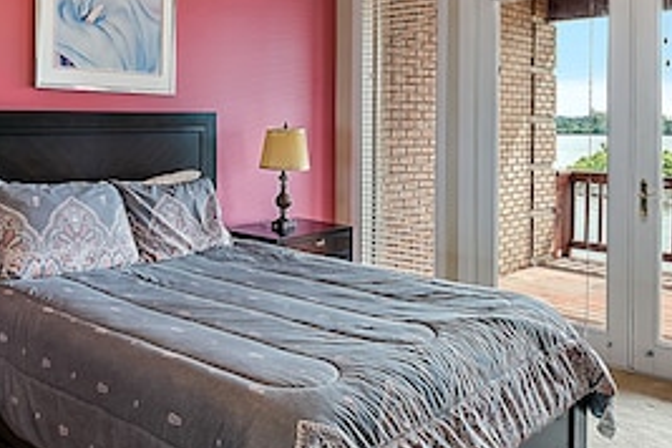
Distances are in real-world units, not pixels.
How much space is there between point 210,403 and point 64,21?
234 centimetres

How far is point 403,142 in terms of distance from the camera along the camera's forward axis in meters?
4.82

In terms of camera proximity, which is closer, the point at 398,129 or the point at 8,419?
the point at 8,419

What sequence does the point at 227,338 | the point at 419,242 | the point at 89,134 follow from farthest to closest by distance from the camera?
the point at 419,242
the point at 89,134
the point at 227,338

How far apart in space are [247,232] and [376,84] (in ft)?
4.99

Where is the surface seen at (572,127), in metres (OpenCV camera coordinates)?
(1.30, -0.56, 4.05)

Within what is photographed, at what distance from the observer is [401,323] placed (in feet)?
7.84

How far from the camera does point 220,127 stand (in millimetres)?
4270

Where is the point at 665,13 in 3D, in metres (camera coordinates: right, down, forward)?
(1.66, -1.09, 3.66)

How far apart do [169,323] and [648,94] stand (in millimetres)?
2747

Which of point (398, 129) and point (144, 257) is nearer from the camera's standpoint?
point (144, 257)

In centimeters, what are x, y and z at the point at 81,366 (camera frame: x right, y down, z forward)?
(-77, 41, 218)

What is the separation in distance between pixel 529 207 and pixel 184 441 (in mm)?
2917

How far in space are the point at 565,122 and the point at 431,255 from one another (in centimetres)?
120

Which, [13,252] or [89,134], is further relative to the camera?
[89,134]

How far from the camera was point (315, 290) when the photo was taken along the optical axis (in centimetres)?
281

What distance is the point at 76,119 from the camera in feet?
11.1

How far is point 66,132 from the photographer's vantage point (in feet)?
11.1

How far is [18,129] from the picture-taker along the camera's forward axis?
3177 mm

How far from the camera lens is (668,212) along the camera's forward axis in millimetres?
3793

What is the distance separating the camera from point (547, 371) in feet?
8.24

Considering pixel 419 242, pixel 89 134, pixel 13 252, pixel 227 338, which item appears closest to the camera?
pixel 227 338

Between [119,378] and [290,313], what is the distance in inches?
25.4
